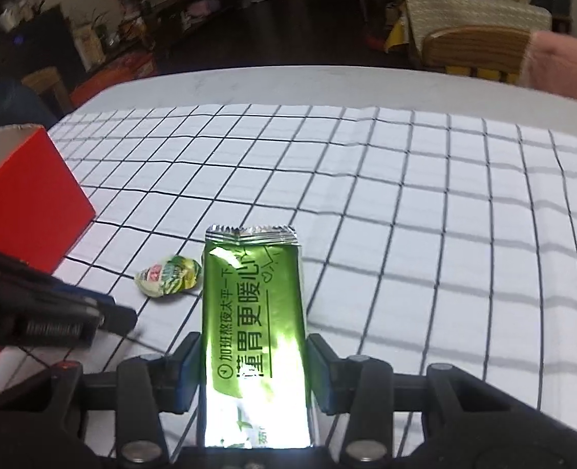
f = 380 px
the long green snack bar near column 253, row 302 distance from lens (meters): 0.141
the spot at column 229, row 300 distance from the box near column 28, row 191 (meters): 0.231
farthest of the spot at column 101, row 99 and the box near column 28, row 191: spot at column 101, row 99
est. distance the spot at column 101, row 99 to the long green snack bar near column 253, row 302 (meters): 0.603
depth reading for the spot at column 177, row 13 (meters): 2.900
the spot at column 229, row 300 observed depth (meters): 0.141
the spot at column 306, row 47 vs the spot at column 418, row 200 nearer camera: spot at column 418, row 200
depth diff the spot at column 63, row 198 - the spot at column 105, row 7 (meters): -2.140
